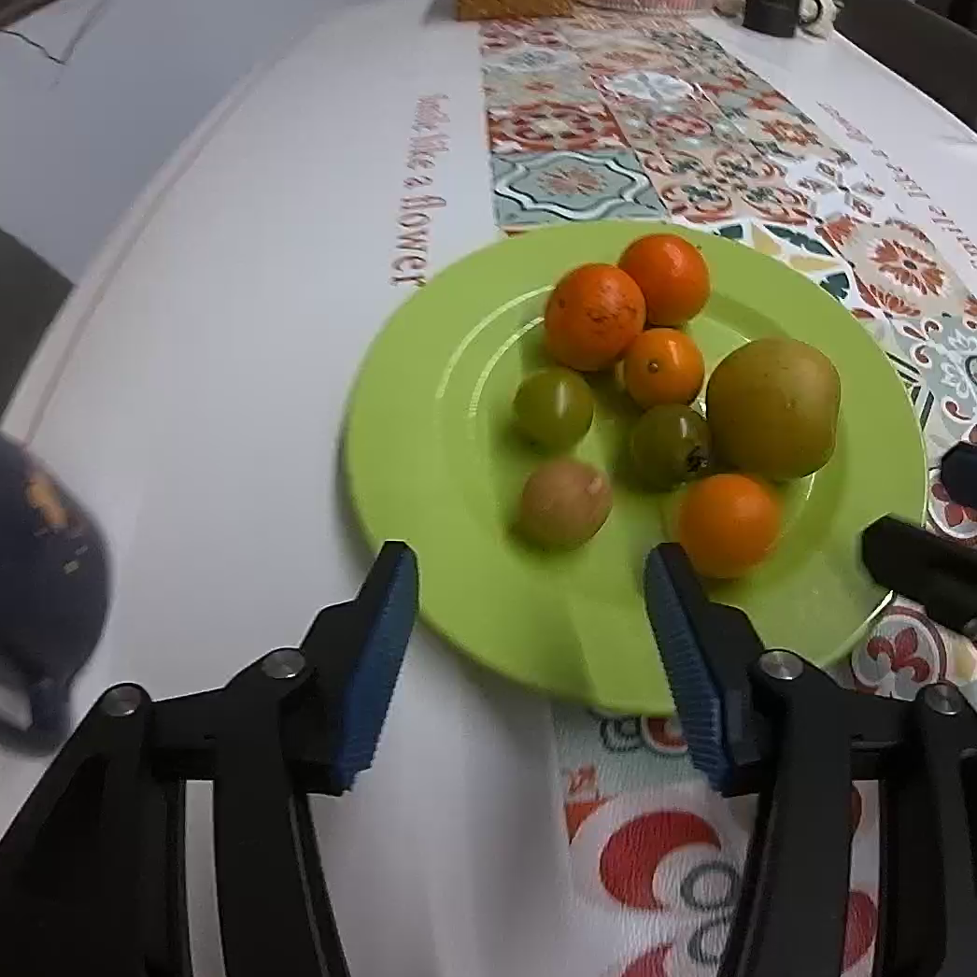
Q: Sweeping a sheet leftward across the whole view, which ends up covered last: the larger green round fruit located at <773, 397> or the small tan round fruit located at <566, 494>?
(1) the larger green round fruit
(2) the small tan round fruit
A: (2) the small tan round fruit
Q: If the arm on the image's left takes whichever of the two is further left, which does it take, the larger green round fruit located at <773, 397> or the small tan round fruit located at <566, 494>?
(1) the larger green round fruit
(2) the small tan round fruit
A: (2) the small tan round fruit
